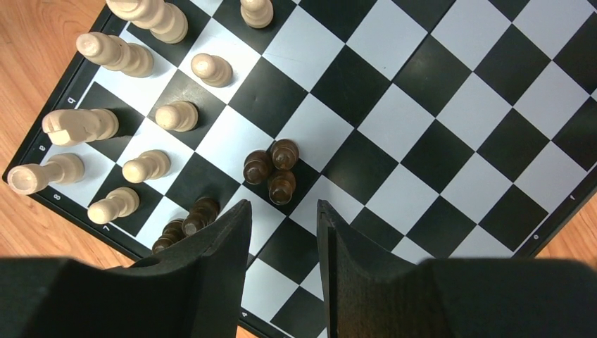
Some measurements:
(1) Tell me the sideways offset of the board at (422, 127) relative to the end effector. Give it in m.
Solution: 0.077 meters to the right
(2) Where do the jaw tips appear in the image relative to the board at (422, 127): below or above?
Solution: below
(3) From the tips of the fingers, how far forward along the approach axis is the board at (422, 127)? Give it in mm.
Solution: 45 millimeters
